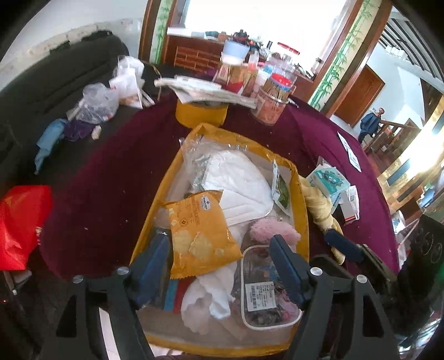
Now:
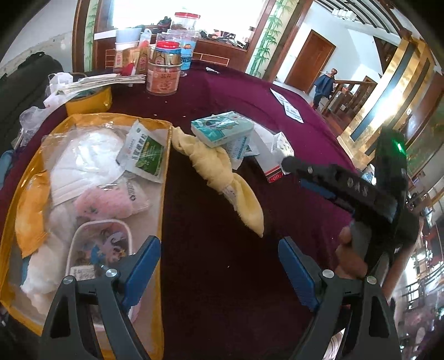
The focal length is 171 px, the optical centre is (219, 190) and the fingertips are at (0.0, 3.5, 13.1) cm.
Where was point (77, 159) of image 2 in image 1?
[230, 180]
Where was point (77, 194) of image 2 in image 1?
[247, 219]
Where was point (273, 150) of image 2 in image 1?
[351, 201]
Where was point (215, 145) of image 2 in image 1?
[330, 196]
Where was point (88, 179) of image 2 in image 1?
[251, 205]
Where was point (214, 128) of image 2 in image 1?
[331, 183]
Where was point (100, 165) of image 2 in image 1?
[255, 193]
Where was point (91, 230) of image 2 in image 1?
[262, 252]
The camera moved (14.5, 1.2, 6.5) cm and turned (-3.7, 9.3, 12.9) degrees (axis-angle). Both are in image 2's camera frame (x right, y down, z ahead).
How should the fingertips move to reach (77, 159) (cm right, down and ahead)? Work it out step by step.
Match in image 1: (230, 180)
Lens distortion: too large to triangulate
Depth by eye ≈ 14.3 cm
Right of the camera ≈ -16.3 cm
Down from the camera ≈ -3.6 cm
From the fingertips = (right, down, depth) - fingertips = (-16.3, -3.6, 14.3) - (0.0, 3.5, 13.1) = (-16.3, -7.1, 1.2) cm
Would closing now pinch that exact spot? no
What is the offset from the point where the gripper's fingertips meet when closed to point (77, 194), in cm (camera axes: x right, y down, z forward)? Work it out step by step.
Match in image 1: (247, 219)
Lens distortion: too large to triangulate
Depth by eye ≈ 12.4 cm
Right of the camera ≈ -13.8 cm
Down from the camera ≈ 0.4 cm
From the fingertips = (right, down, depth) - fingertips = (-13.8, 0.4, 12.4) - (0.0, 3.5, 13.1) = (-13.8, -3.1, -0.7) cm
Would closing now pinch that exact spot? no
